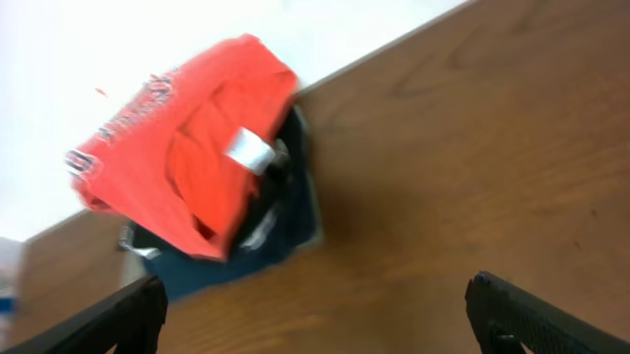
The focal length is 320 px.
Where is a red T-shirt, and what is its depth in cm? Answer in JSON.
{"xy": [154, 170], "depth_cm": 30.8}
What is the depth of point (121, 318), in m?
0.07
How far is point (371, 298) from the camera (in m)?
0.36
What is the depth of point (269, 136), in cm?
32.3
